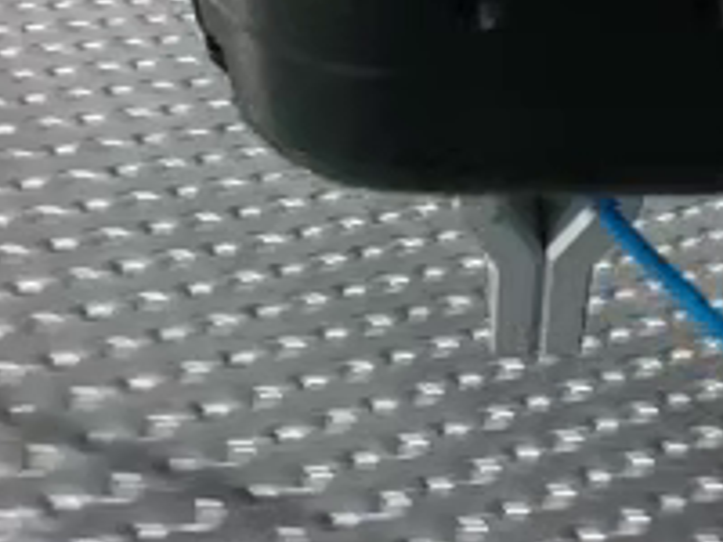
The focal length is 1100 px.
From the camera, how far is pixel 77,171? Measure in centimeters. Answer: 34.7
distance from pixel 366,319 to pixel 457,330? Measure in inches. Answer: 1.1
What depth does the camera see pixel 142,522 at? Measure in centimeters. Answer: 25.7
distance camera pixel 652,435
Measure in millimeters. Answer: 303
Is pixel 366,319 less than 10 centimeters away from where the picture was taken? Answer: nope
